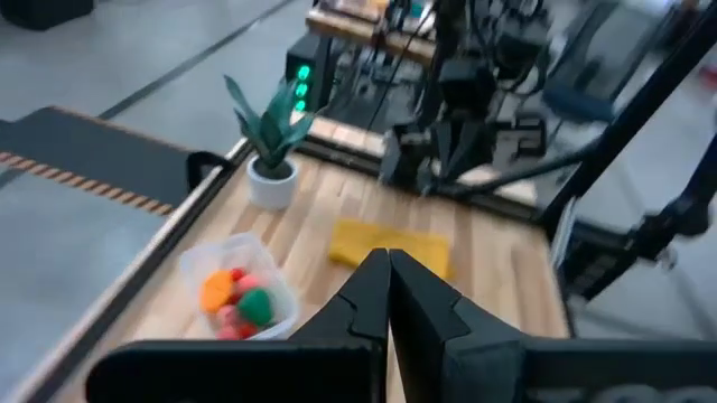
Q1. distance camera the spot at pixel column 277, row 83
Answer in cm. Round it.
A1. About 312 cm.

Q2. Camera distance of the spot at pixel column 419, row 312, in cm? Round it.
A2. That's 7 cm.

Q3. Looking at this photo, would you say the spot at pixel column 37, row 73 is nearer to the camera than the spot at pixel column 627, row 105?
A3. no

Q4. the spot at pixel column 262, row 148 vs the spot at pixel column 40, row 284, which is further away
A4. The spot at pixel column 40, row 284, by depth.

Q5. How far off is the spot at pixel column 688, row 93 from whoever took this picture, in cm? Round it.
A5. Estimated at 514 cm.

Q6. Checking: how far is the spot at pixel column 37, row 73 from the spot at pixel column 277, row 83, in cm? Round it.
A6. I get 163 cm.

